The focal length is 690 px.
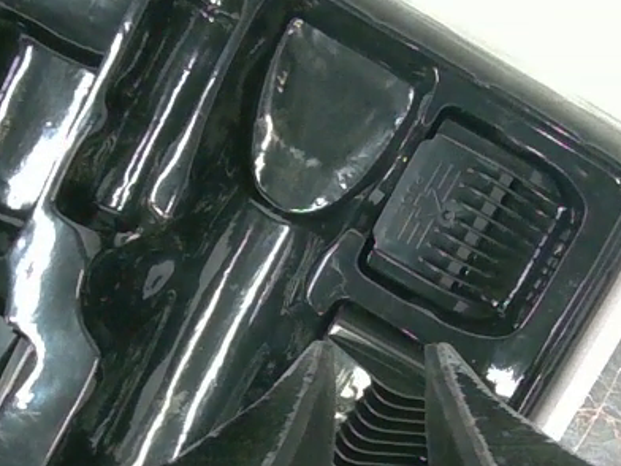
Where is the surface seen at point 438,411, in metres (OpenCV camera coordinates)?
(0.020, 0.028, 0.104)

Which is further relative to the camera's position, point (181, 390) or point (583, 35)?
point (181, 390)

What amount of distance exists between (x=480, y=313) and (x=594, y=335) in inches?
1.25

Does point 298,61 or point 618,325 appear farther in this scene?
point 298,61

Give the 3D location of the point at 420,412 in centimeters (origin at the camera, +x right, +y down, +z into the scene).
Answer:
(3.2, 5.2, 19.3)

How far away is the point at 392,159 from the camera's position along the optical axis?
7.67 inches

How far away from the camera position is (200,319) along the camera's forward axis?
227 millimetres

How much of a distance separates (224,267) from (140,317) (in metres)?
0.030

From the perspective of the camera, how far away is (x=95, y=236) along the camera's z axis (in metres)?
0.199

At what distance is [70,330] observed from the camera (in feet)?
0.654

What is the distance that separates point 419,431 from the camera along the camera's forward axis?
0.633ft

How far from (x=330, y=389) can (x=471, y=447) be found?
3.7cm

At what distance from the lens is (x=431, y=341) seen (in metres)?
0.190

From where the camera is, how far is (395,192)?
19.2 cm

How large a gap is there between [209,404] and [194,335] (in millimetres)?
23

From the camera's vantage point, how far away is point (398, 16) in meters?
0.182

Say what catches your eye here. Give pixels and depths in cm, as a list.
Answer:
- ridged comb (380,435): 19.5 cm

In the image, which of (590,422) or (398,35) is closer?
(398,35)
